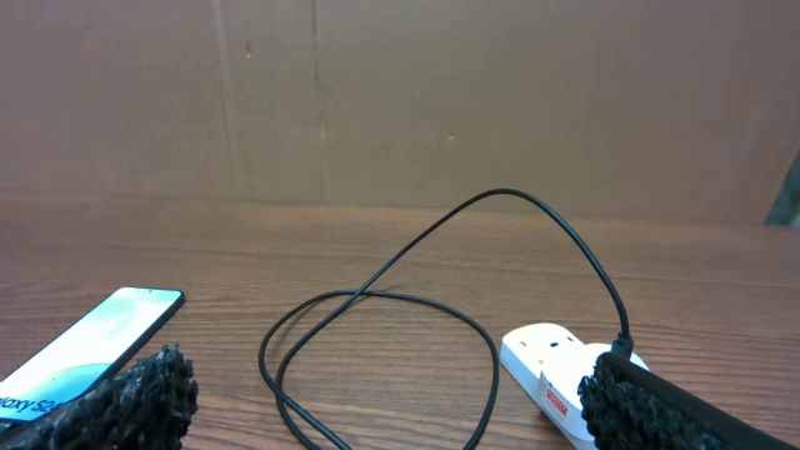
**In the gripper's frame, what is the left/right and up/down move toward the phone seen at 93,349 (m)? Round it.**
0.26 metres left; 0.17 metres down

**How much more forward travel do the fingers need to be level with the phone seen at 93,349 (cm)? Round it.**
~19 centimetres

